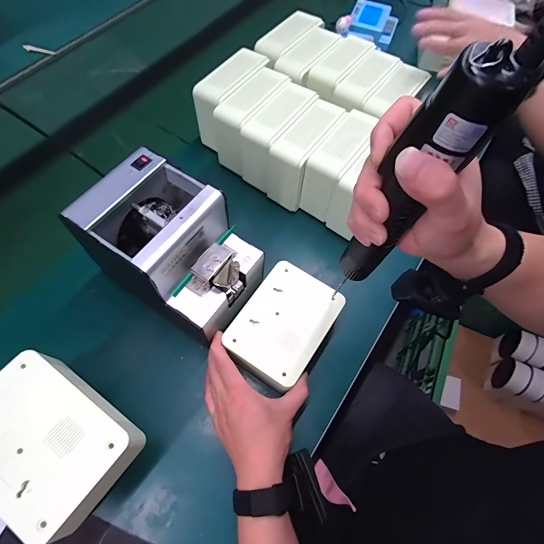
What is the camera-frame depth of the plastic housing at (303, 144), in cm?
50.4
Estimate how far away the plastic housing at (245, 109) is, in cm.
53.4
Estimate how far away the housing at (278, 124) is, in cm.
51.7
